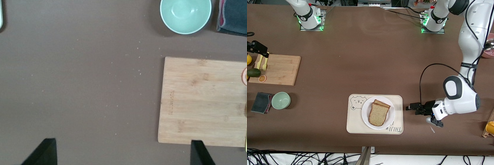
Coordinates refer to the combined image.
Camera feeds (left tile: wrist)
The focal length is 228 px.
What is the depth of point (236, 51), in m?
0.60
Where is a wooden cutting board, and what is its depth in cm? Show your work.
Pixel: (215, 99)
Endpoints: (220, 146), (226, 61)
Apparent size = √((226 − 220)² + (146 − 61)²) = 85 px
True size ≈ 23.5 cm
Distance = focal length × true size ÷ apparent size = 228 × 23.5 ÷ 85 = 63.0 cm
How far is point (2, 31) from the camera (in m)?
0.58
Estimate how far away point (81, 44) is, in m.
0.59
